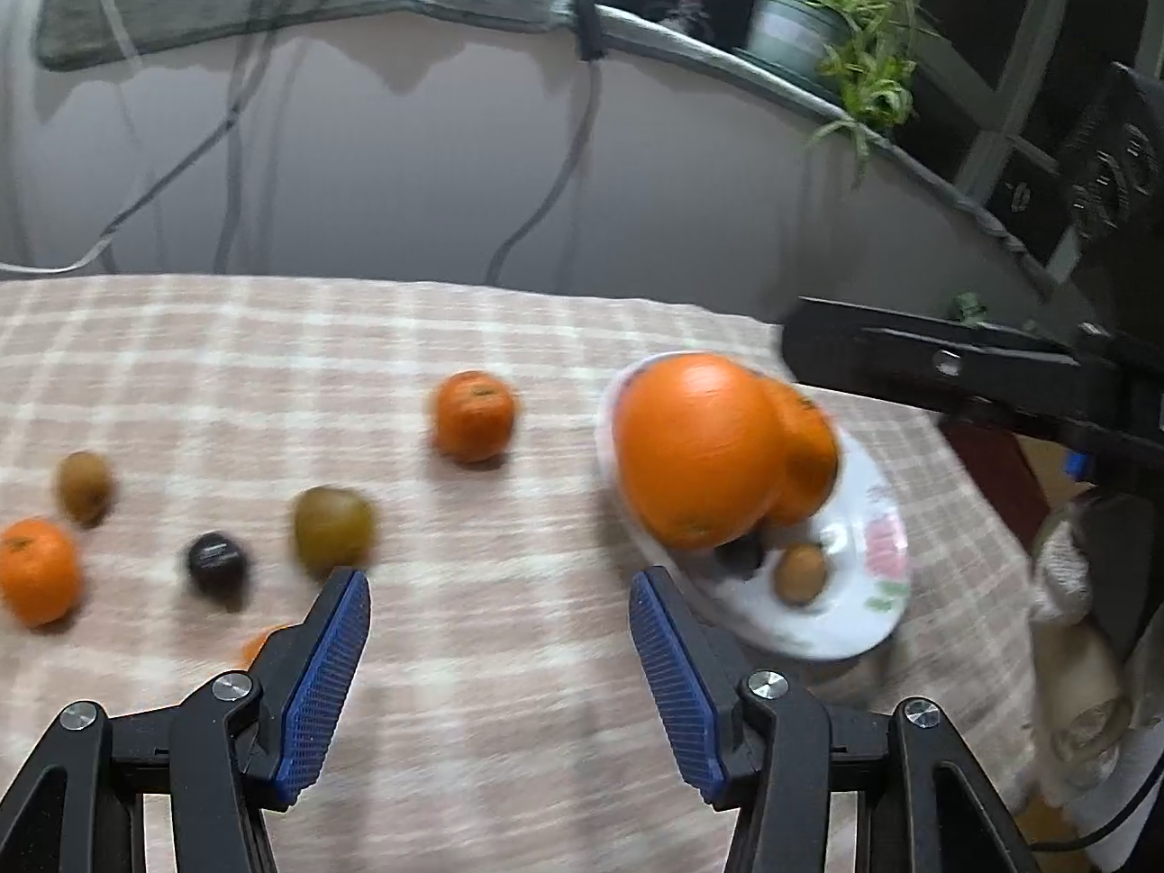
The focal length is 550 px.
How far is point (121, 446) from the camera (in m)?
0.197
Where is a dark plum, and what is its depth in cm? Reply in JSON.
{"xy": [216, 564], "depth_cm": 16.1}
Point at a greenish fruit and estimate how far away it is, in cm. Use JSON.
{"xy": [333, 528], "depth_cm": 17.5}
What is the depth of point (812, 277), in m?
0.582
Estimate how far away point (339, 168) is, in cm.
40.7
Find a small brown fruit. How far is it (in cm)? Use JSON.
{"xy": [84, 486], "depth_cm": 16.4}
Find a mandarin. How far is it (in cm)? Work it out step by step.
Location: (473, 415)
Opposite edges: (474, 370), (474, 468)
Span in pixels = 468 - 370 = 98 px
True span ≈ 4.1 cm
Distance = focal length · true span / span in pixels = 550 · 4.1 / 98 = 23.0 cm
